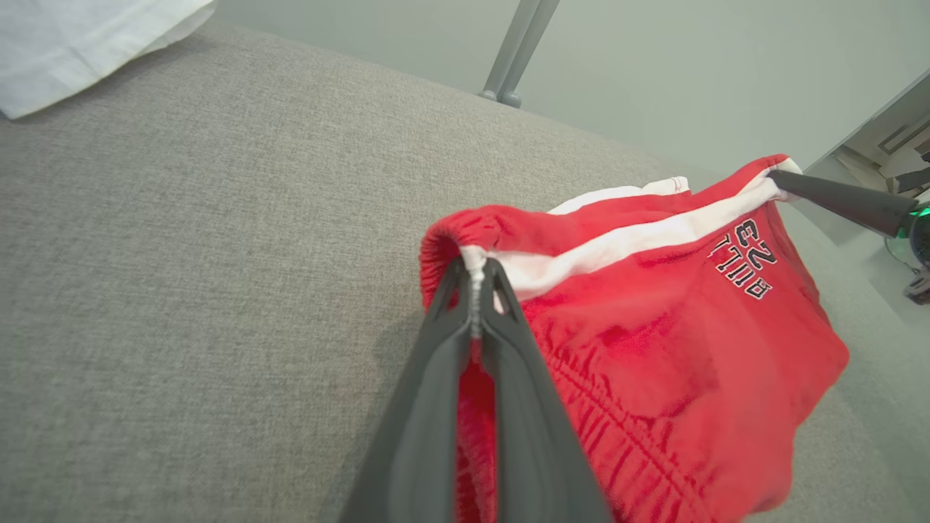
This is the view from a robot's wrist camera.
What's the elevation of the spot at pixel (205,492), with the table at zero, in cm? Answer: 0.0 cm
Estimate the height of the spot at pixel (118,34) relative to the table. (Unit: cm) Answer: 1.7 cm
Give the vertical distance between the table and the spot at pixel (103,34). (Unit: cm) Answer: 1.8 cm
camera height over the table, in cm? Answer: 12.8 cm
